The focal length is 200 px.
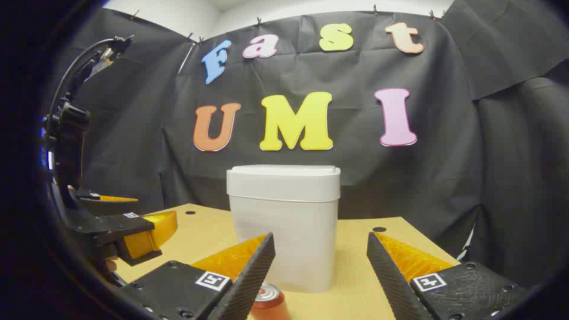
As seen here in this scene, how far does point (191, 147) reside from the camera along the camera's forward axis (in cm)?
105.9

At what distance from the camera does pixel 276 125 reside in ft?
3.028

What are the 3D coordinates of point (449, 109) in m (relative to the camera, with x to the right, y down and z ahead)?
(0.756, -0.268, 0.606)

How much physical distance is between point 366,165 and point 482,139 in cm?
63.0

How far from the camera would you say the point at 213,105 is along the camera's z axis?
104.4 cm

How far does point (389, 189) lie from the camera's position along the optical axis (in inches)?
29.29

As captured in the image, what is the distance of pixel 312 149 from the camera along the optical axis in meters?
0.864

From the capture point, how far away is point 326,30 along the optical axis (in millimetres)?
867

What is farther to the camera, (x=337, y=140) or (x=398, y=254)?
(x=337, y=140)

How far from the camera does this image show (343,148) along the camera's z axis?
81.1 cm

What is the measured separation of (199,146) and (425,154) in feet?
3.893

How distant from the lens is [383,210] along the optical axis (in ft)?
2.515

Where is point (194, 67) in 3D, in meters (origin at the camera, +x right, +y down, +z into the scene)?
(-0.719, -0.751, 1.134)

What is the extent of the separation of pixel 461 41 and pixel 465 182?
885 mm

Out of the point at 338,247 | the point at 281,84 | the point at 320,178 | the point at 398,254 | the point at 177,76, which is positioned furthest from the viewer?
the point at 177,76

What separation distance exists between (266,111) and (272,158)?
0.885 ft

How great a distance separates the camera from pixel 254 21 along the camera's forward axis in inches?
44.32

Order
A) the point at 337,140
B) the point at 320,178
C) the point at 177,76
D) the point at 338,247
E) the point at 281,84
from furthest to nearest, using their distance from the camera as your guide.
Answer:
the point at 177,76, the point at 281,84, the point at 337,140, the point at 338,247, the point at 320,178

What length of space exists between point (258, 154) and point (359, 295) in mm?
800

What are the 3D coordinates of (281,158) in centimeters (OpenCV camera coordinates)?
(-1.4, -0.9, 91.1)

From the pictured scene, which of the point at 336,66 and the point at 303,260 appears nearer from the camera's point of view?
the point at 303,260

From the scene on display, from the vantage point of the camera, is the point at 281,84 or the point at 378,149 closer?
the point at 378,149

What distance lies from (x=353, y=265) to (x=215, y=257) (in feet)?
1.542
